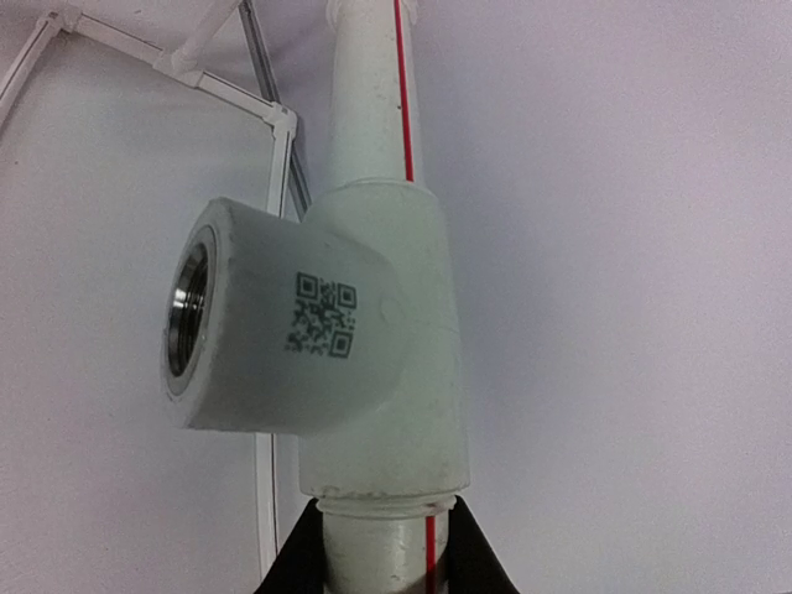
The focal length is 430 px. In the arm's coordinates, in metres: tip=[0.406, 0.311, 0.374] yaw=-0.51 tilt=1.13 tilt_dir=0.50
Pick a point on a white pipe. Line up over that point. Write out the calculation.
White pipe: at (360, 558)
Going straight down, the gripper lands at: (96, 457)
Offset right in the picture ≈ -0.025 m (as if seen from straight overhead; perspective puts the point's pixel right of the landing spot)
Offset up in the picture ≈ -0.006 m
Picture right, in the arm's axes = (cos(yaw), sin(yaw)) = (cos(-0.51), sin(-0.51)) = (0.873, -0.488)
Picture up, in the arm's axes = (-sin(yaw), cos(yaw)) = (0.488, 0.873)
Move = offset right × picture right + offset up × picture up = -0.025 × (0.873, -0.488) + (-0.006) × (0.488, 0.873) = (-0.025, 0.007) m
Goal = tip + move = (0.406, 0.311) + (-0.025, 0.007) = (0.381, 0.318) m
Length of the move = √((-0.025)² + 0.007²) = 0.026 m
Lined up already (within 0.02 m)? 0.026 ≥ 0.02, so no
